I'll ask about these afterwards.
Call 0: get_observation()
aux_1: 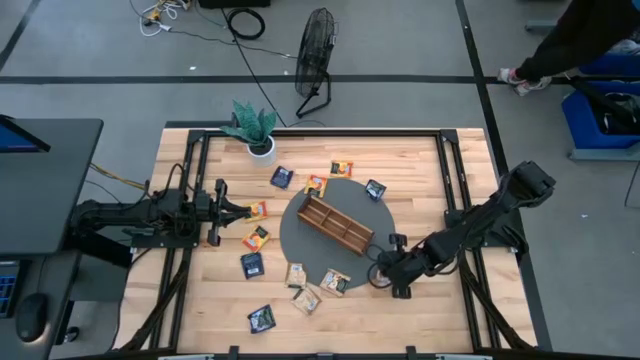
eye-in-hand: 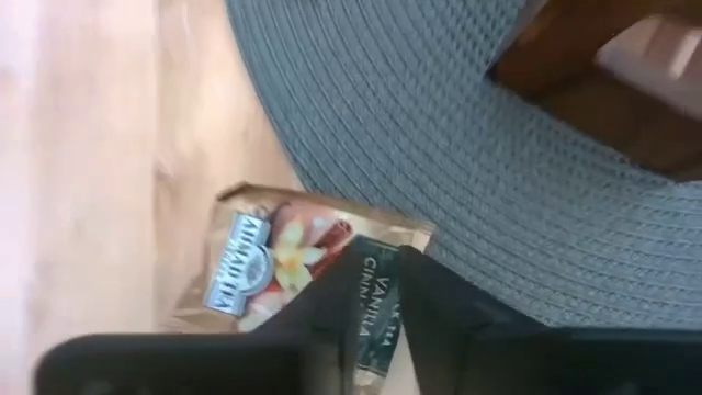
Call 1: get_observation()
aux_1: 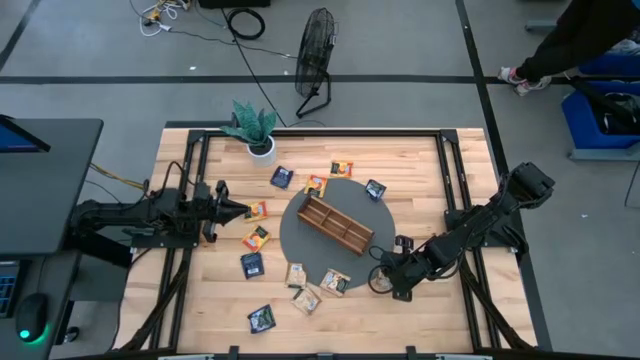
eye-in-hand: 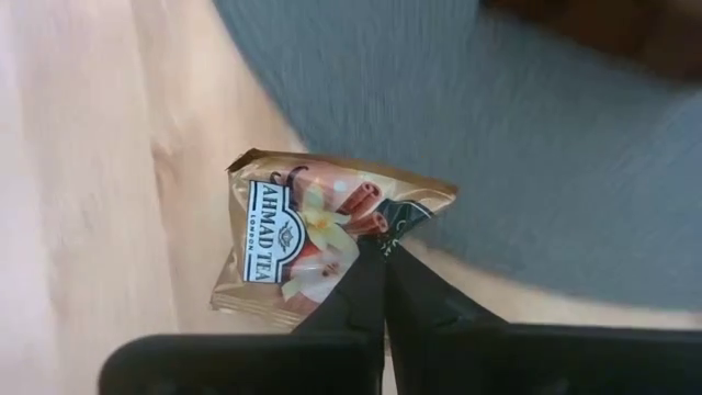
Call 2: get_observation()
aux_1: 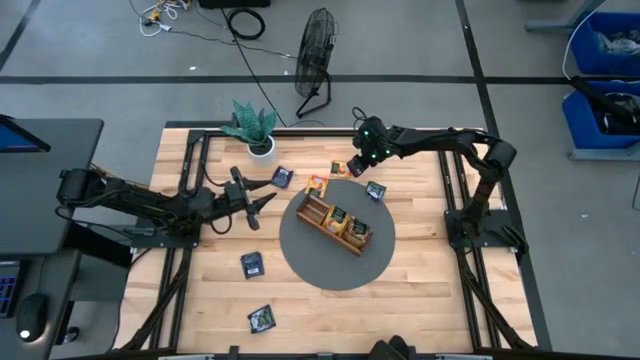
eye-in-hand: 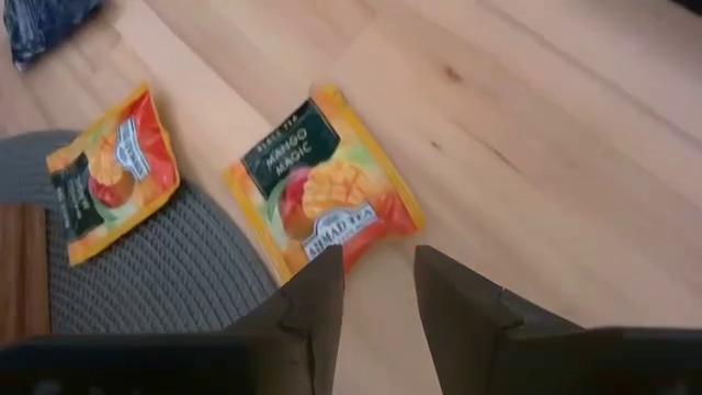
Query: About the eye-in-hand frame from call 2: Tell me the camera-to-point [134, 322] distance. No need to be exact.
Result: 17 centimeters
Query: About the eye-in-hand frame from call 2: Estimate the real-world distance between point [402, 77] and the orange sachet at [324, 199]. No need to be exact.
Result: 6 centimeters
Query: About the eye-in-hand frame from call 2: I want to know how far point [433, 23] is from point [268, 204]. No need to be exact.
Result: 10 centimeters
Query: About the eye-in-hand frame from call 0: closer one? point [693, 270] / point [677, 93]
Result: point [677, 93]
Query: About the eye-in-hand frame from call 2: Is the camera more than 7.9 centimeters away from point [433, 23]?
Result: yes
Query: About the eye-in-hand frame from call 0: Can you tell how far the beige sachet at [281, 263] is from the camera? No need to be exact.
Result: 12 centimeters
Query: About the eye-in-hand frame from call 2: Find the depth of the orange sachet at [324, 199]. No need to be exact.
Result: 14 centimeters
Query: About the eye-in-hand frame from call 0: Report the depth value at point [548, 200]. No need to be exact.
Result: 13 centimeters
